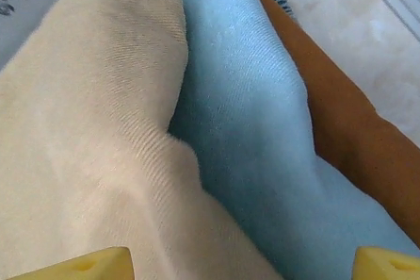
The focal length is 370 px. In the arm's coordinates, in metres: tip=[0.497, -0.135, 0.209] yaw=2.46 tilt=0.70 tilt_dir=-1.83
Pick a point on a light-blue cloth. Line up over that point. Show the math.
Light-blue cloth: at (250, 132)
Spot straight below the gripper: (284, 241)
Gap right in the picture ≈ -0.015 m
Gap up in the picture ≈ 0.043 m
Picture right, in the arm's axes = (cos(yaw), sin(yaw)) = (cos(2.46), sin(2.46)) = (-0.777, 0.630)
Picture up, in the arm's axes = (-sin(yaw), cos(yaw)) = (-0.630, -0.777)
Move = gap right · picture right + gap up · picture up = -0.015 · (-0.777, 0.630) + 0.043 · (-0.630, -0.777) = (-0.015, -0.043) m
Goal = tip + move = (0.497, -0.135) + (-0.015, -0.043) = (0.482, -0.178) m
Distance to move = √((-0.015)² + (-0.043)²) = 0.046 m
Lined up to begin with (within 0.02 m)? 0.046 ≥ 0.02, so no
